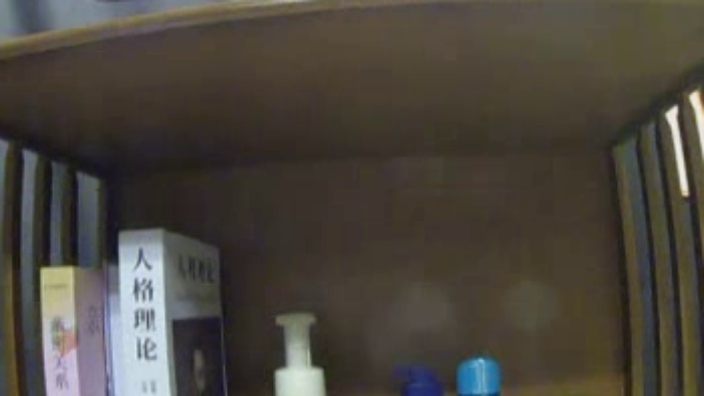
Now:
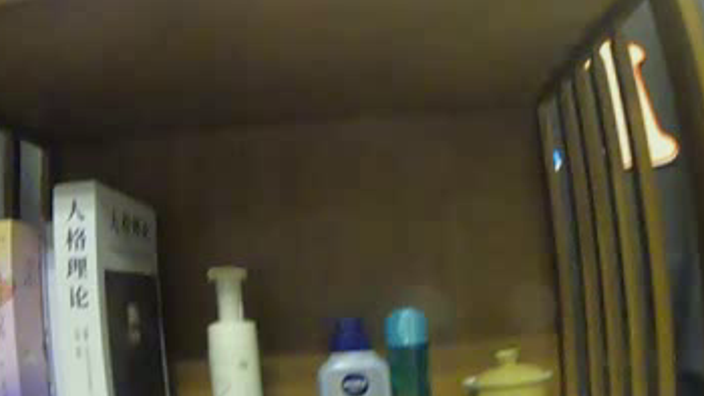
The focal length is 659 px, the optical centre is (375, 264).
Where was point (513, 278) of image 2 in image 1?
[586, 326]
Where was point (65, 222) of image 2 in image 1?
[132, 271]
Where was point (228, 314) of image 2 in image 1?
[296, 361]
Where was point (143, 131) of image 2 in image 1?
[204, 164]
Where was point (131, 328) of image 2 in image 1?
[197, 376]
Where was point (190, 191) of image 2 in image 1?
[254, 230]
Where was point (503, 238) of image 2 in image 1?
[574, 280]
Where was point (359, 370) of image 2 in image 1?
out of view
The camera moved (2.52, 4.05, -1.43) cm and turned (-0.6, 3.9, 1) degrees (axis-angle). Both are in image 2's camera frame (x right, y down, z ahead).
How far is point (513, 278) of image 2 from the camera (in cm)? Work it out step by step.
Match in image 1: (586, 326)
Lens distortion: too large to triangulate
Depth ≈ 67.1 cm
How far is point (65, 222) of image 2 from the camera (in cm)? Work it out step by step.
Match in image 1: (132, 271)
Lens distortion: too large to triangulate
Depth ≈ 46.3 cm
